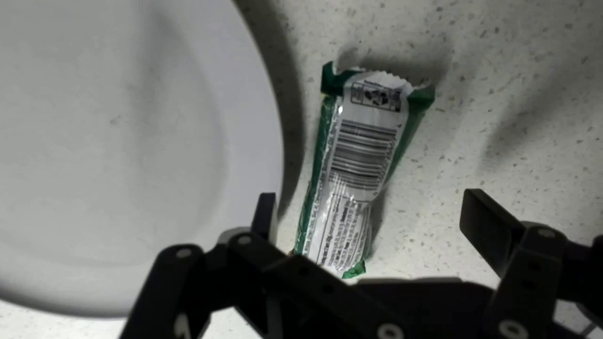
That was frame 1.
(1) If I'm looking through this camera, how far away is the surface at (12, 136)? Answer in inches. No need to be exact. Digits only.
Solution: 7
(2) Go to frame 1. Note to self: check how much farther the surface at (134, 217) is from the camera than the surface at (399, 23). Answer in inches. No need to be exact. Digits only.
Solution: 2
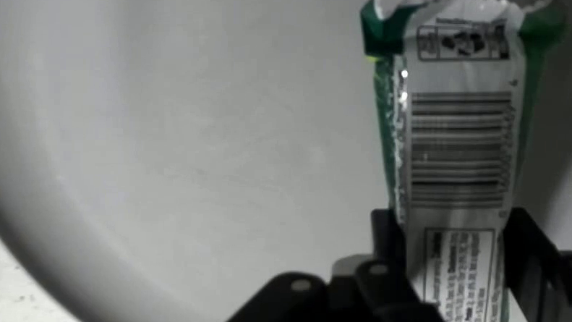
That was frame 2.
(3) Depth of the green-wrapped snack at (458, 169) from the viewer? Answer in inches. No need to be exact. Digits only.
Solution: 5
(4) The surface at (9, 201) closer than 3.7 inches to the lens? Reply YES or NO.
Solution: NO.
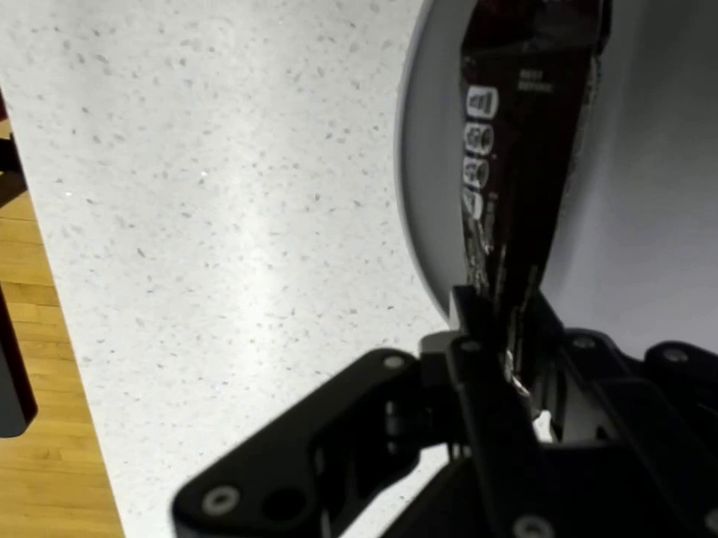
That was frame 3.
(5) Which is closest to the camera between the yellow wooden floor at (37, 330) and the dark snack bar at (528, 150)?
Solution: dark snack bar
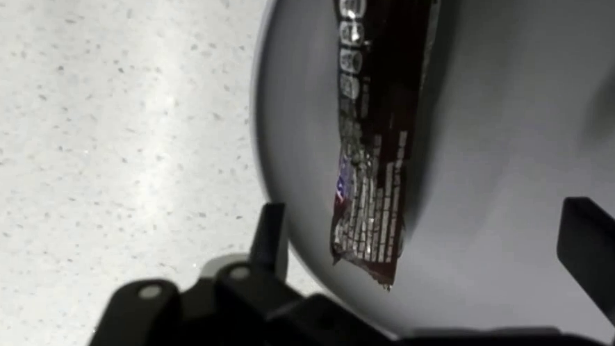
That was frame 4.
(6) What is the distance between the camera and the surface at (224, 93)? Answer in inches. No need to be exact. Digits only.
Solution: 8
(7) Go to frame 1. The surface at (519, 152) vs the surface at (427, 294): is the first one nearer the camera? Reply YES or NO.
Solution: NO.
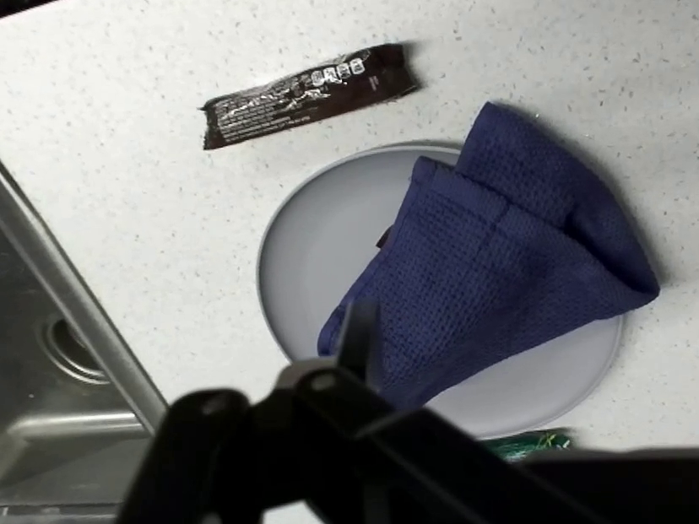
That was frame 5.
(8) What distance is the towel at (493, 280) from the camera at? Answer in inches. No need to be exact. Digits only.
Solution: 14
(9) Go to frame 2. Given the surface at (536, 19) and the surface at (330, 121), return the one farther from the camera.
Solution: surface at (330, 121)
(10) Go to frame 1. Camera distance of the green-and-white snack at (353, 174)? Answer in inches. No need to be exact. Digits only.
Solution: 6
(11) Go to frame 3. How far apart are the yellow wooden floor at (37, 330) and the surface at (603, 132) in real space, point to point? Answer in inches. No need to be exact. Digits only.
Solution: 59
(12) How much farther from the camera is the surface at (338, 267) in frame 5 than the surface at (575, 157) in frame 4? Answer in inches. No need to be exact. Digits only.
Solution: 10
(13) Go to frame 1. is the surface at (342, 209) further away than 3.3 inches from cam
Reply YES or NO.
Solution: YES.
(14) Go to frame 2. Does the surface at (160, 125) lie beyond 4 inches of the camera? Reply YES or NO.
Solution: YES.
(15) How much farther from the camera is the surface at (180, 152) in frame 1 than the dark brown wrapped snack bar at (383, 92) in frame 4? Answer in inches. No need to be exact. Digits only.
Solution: 1
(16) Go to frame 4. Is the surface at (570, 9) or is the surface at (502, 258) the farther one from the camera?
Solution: surface at (502, 258)
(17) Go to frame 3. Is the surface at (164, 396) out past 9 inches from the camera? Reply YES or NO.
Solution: YES.
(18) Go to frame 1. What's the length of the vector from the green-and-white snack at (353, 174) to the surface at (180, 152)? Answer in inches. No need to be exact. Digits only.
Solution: 4
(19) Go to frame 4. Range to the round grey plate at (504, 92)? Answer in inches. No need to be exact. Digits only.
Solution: 7
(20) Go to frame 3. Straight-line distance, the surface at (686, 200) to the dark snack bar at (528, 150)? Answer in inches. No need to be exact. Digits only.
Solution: 5
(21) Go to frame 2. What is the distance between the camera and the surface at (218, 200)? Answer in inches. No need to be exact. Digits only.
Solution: 9
